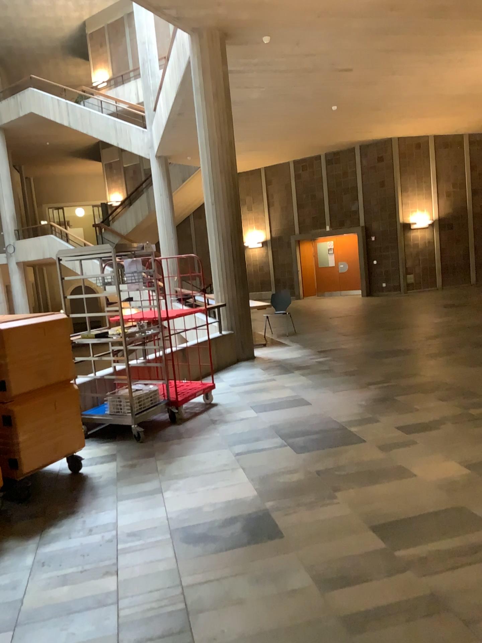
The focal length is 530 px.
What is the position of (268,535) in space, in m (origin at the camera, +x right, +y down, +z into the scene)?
(0.15, 1.19, 2.96)

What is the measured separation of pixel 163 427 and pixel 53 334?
1517 millimetres

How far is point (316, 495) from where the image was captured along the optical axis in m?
3.40

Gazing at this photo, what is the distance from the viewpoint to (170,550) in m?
2.89

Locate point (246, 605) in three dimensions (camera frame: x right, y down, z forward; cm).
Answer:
(2, 127, 238)

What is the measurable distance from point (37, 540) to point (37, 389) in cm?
106

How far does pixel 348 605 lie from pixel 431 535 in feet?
2.40

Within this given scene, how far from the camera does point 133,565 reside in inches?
109

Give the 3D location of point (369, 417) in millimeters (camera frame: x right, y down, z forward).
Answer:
(1134, 868, 4770)

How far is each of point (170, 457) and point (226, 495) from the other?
899mm

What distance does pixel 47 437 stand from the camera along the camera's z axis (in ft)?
12.7

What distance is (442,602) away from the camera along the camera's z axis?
2.28 m

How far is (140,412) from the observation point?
4.98 m

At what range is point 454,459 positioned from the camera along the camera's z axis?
3.72m

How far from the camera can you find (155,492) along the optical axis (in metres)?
3.65

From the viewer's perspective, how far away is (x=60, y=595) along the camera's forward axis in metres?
2.59
